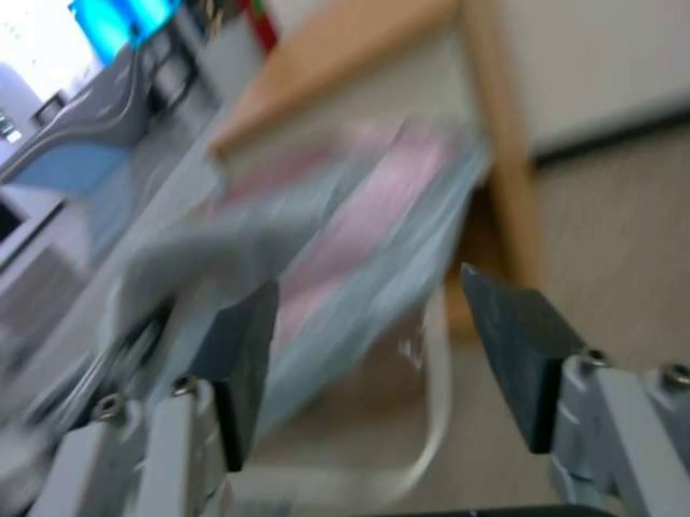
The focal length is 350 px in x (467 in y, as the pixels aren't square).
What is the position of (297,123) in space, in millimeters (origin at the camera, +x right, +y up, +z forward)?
(-64, 138, 470)

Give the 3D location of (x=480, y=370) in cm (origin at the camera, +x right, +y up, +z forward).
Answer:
(23.1, -14.3, 59.6)

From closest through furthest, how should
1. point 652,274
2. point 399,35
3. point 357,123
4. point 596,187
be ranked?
point 399,35, point 357,123, point 652,274, point 596,187

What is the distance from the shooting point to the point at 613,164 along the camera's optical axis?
0.670 meters

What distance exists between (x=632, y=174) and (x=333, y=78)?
594 mm

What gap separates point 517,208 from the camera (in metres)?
0.440

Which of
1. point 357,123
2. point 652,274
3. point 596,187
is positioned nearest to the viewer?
point 357,123

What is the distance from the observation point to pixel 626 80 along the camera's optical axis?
0.616 meters

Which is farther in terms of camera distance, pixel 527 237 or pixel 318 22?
pixel 318 22

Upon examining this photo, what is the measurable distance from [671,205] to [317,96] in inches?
23.71

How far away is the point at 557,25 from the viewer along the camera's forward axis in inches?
23.72

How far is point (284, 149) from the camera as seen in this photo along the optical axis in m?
0.512

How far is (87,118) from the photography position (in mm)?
4358

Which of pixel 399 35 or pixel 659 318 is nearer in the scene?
pixel 399 35

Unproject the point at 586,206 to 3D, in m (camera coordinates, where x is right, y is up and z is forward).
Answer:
(0.456, 0.075, 0.655)

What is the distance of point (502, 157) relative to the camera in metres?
0.407

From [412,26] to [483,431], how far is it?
1.484 ft

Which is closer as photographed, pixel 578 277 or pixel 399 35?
pixel 399 35

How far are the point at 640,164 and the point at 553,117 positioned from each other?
0.163 meters

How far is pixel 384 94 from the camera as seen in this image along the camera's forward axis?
411mm

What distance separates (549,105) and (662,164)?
203 millimetres

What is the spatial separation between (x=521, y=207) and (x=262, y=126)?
36.5 cm

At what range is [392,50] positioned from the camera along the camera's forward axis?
365 millimetres
